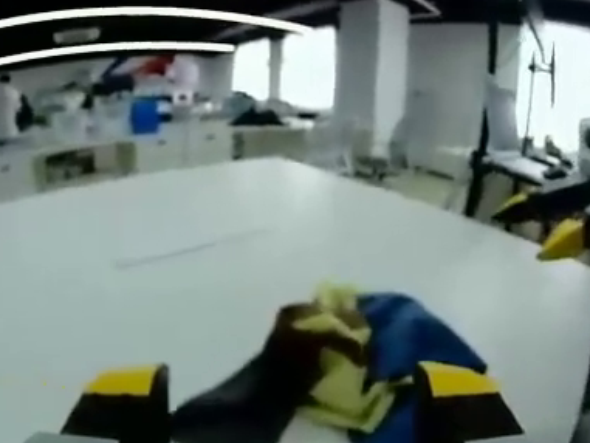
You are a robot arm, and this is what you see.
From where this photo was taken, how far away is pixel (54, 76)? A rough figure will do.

Estimated at 4.5 meters.

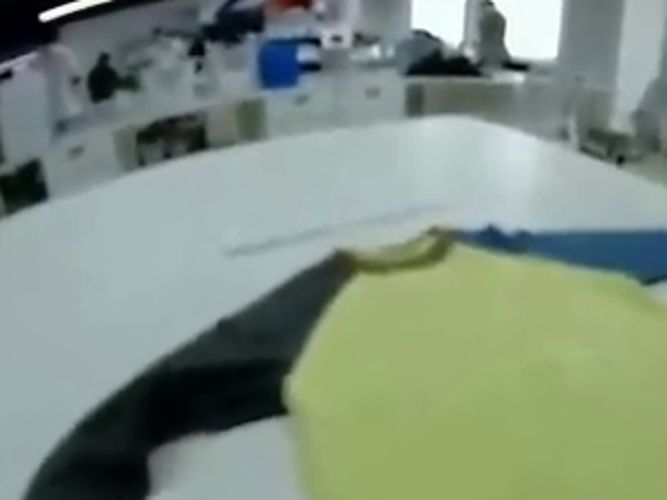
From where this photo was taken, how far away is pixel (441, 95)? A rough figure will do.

Estimated at 3.0 meters.

